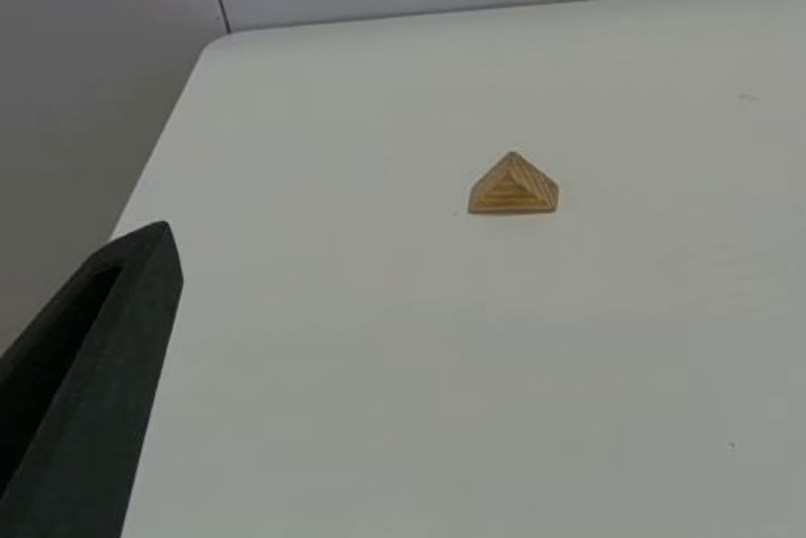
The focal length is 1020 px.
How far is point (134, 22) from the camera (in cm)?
75.1
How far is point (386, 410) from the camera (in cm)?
44.1
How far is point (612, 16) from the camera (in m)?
0.709
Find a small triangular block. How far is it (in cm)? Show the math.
Pixel: (513, 187)
Opposite edges: (475, 182), (554, 182)
Size in pixels = 554 - 475 = 79 px
Actual size ≈ 4.2 cm
Distance from the camera = focal length × actual size / size in pixels = 1020 × 4.2 / 79 = 54.2 cm
